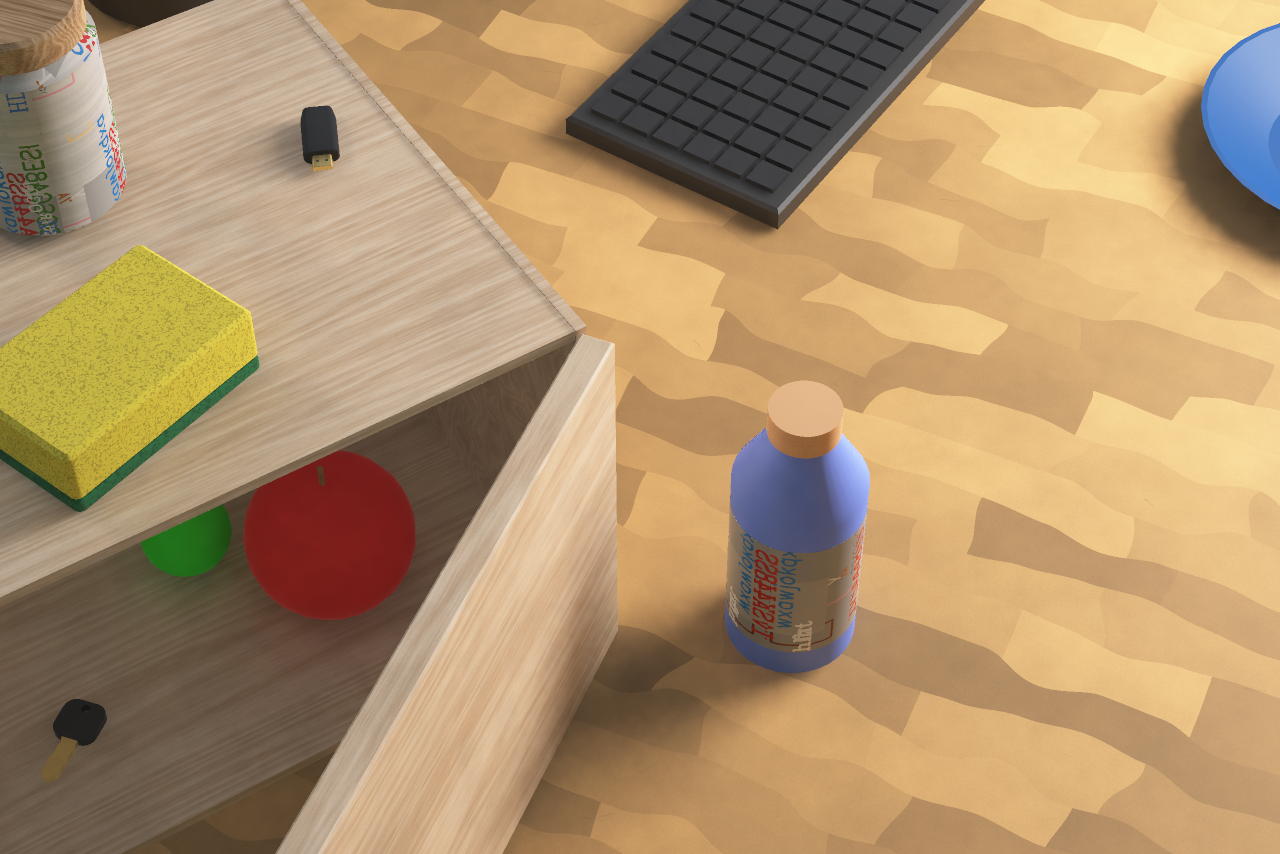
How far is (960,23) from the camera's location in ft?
4.38

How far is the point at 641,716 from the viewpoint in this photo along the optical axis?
103.9cm

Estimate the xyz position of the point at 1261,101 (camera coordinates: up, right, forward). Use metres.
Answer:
(0.171, 0.327, 1.288)

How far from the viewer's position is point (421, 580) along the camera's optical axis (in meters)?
1.08

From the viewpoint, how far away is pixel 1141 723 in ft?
3.40

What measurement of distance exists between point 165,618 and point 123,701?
4.6 cm

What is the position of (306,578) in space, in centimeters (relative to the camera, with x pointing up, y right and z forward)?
(-6.3, -13.9, 102.3)

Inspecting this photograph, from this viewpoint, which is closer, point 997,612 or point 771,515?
point 771,515

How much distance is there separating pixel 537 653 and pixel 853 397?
0.887 ft

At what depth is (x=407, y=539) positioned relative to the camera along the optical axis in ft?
3.42

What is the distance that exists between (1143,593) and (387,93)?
491mm

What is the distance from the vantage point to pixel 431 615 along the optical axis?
844 millimetres

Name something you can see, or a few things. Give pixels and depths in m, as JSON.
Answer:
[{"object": "plug", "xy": [319, 137], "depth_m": 0.996}, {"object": "key", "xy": [73, 733], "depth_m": 1.023}]

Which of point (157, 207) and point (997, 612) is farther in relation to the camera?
point (997, 612)

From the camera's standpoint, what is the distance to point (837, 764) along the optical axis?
3.357 feet

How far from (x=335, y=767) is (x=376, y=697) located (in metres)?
0.03

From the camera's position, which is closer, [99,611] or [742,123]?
[99,611]

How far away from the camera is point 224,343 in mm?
893
